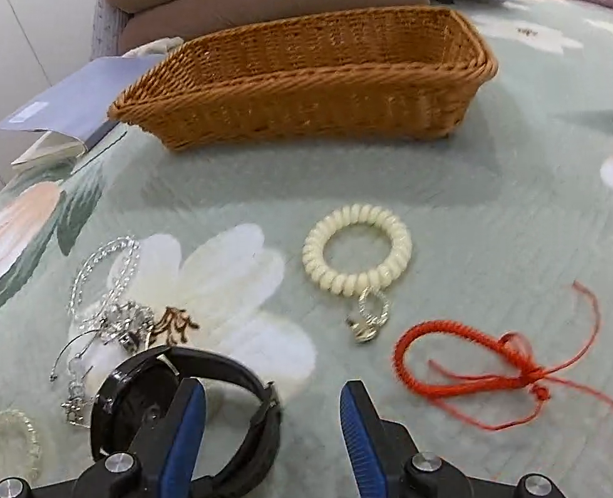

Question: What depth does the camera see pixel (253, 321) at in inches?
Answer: The range from the camera to pixel (253, 321) is 6.8 inches.

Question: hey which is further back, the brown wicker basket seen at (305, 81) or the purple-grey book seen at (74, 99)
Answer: From the camera's viewpoint, the farther of the brown wicker basket seen at (305, 81) and the purple-grey book seen at (74, 99) is the purple-grey book.

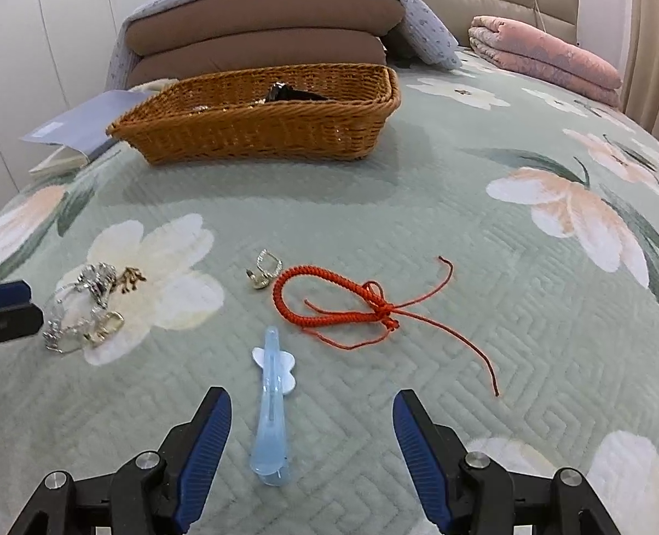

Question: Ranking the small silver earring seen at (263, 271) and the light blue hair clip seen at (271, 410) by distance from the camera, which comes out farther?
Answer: Of the small silver earring seen at (263, 271) and the light blue hair clip seen at (271, 410), the one with the larger depth is the small silver earring.

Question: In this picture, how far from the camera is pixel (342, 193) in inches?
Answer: Measured from the camera, pixel (342, 193) is 9.8 inches away.

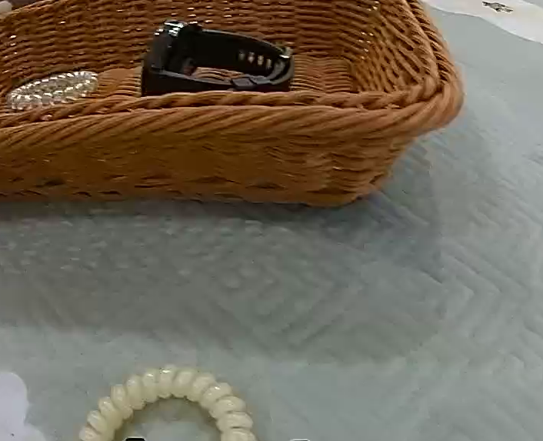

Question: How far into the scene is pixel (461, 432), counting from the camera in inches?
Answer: The camera's distance to pixel (461, 432) comes out to 4.8 inches.

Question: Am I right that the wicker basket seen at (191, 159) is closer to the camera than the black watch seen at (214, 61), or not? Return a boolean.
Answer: true

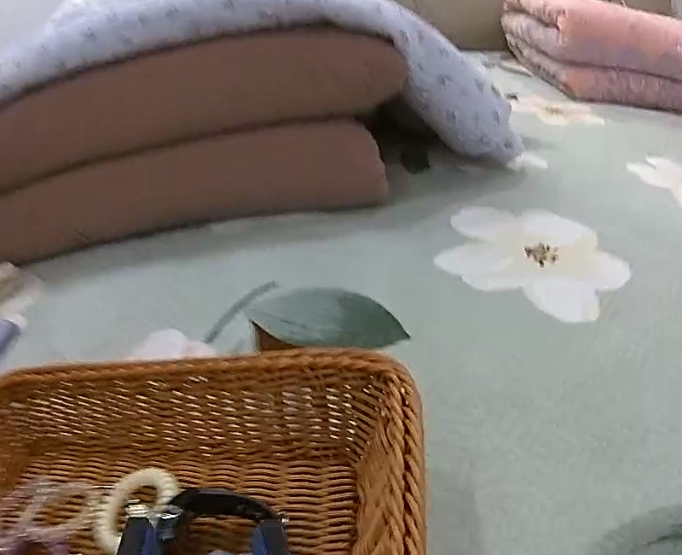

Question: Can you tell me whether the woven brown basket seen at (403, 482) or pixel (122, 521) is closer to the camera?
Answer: The woven brown basket seen at (403, 482) and pixel (122, 521) differ in depth, and the closer of them is the woven brown basket seen at (403, 482).

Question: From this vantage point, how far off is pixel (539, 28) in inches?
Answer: Pixel (539, 28) lies at roughly 42.5 inches from the camera.

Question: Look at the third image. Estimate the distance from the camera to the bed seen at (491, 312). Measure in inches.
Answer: The bed seen at (491, 312) is at a depth of 6.0 inches.

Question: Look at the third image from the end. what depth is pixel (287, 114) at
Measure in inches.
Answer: Pixel (287, 114) lies at roughly 9.2 inches from the camera.

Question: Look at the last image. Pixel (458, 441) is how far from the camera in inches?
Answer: From the lens, pixel (458, 441) is about 12.0 inches away.

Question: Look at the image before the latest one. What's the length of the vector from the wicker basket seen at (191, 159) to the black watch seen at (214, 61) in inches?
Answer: The distance from the wicker basket seen at (191, 159) to the black watch seen at (214, 61) is 3.4 inches.

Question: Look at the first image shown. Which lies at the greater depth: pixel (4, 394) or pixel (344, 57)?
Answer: Depth comparison of pixel (4, 394) and pixel (344, 57): the farther is pixel (344, 57).

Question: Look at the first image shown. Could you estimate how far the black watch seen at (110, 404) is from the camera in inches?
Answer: The estimated depth of the black watch seen at (110, 404) from the camera is 4.4 inches.

